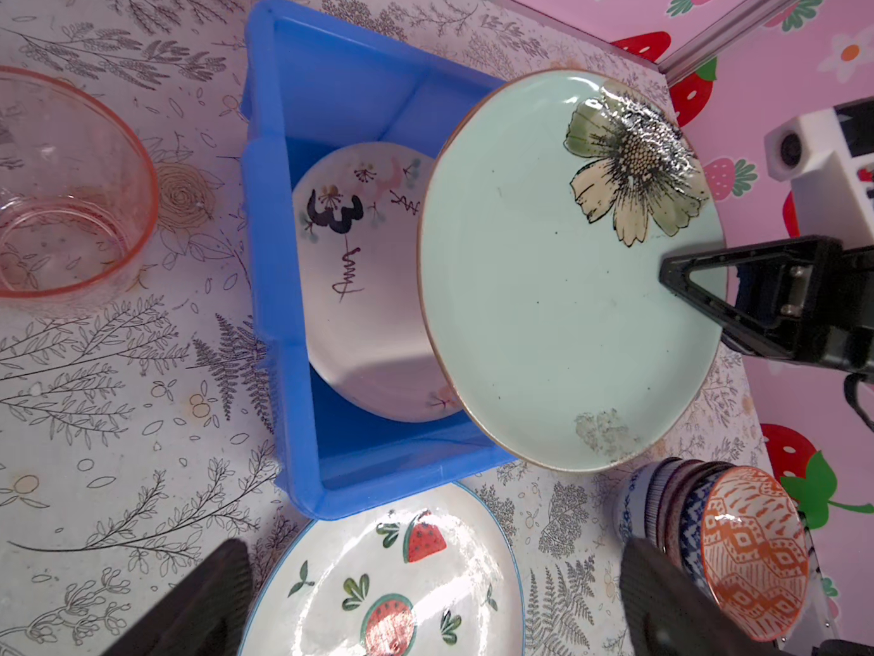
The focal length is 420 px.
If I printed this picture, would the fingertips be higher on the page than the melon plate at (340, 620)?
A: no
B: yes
B
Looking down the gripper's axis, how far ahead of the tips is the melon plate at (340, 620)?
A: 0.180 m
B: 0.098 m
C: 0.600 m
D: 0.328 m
B
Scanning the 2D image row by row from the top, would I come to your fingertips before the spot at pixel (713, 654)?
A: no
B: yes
B
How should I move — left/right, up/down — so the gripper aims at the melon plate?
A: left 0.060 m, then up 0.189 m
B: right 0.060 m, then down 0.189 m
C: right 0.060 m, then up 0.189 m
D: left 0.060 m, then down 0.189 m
D
